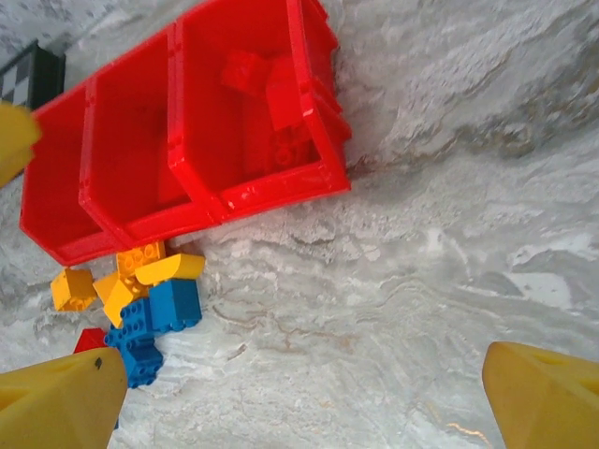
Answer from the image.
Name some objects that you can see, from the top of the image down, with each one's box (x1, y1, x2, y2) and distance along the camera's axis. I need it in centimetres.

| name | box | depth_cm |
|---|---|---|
| red plastic bin | [168, 0, 351, 221] | 34.5 |
| red plastic bin | [80, 25, 216, 247] | 37.3 |
| black checkered box | [0, 41, 65, 109] | 53.9 |
| red plastic bin | [20, 85, 119, 266] | 41.6 |
| yellow toy block | [0, 102, 41, 187] | 16.7 |
| yellow toy block | [116, 241, 166, 278] | 38.2 |
| yellow toy block | [135, 254, 205, 285] | 33.6 |
| yellow toy block | [51, 268, 96, 311] | 41.1 |
| yellow toy block | [93, 272, 119, 304] | 38.6 |
| yellow toy block | [104, 277, 148, 327] | 36.0 |
| blue toy block | [149, 279, 202, 333] | 32.6 |
| blue toy block | [120, 297, 154, 340] | 33.4 |
| blue toy block | [104, 325, 124, 350] | 37.4 |
| red toy block | [73, 327, 107, 354] | 38.7 |
| blue toy block | [120, 339, 164, 388] | 34.2 |

